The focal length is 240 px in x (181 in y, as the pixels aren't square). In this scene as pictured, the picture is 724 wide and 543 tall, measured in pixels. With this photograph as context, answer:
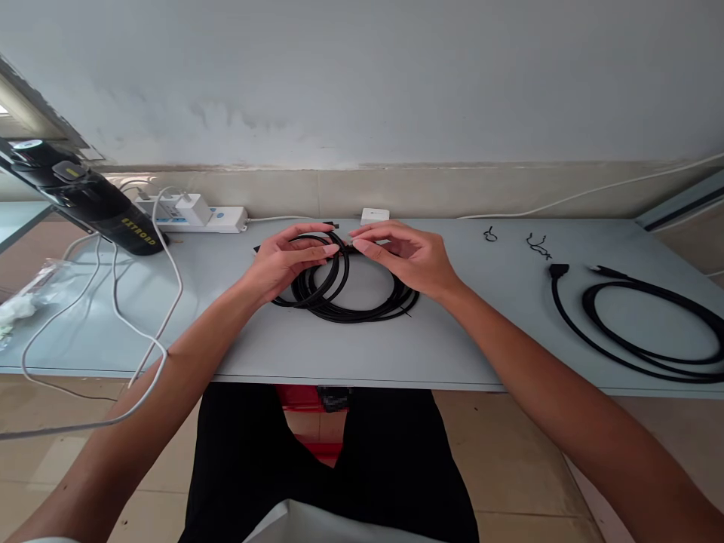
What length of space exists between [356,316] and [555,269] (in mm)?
339

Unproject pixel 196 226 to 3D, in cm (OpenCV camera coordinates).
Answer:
(-31.4, -11.5, 40.5)

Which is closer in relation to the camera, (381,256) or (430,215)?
(381,256)

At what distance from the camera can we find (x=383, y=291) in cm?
37.3

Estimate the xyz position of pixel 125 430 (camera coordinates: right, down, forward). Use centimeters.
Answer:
(-23.0, 20.7, 19.8)

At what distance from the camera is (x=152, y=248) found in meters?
0.387

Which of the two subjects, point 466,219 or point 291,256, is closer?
point 291,256

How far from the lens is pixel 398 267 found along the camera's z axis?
27.9 cm

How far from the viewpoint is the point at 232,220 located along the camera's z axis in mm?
426

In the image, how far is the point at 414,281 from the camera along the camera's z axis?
28.6 centimetres

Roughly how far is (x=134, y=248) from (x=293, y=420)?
90.8 centimetres

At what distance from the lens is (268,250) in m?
0.293

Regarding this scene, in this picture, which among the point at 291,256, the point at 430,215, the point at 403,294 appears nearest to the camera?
the point at 291,256

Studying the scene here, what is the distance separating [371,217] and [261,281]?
28.3 centimetres

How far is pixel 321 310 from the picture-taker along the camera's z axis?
34.8 centimetres

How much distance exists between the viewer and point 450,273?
11.85 inches

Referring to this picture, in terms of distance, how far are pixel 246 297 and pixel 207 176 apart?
32.6cm

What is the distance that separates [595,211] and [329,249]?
57.4 cm

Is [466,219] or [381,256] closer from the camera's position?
[381,256]

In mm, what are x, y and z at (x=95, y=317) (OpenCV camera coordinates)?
(-437, 100, 322)

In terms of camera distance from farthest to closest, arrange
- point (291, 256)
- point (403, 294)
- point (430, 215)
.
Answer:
point (430, 215) > point (403, 294) > point (291, 256)

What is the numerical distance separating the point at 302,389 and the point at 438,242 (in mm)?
503

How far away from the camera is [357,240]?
291 mm
